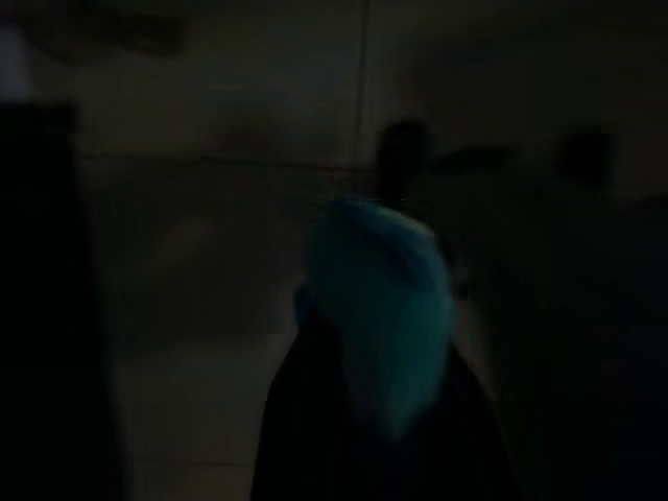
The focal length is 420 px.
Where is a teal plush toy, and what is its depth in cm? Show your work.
Pixel: (377, 273)
Opposite edges: (339, 331), (449, 290)
Size in pixels = √((449 - 339)² + (331 - 290)²) = 117 px
Actual size ≈ 2.0 cm
Depth = focal length · actual size / size in pixels = 420 · 2.0 / 117 = 7.2 cm
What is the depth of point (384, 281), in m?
0.070
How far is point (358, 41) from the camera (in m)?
0.532
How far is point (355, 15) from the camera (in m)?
0.522
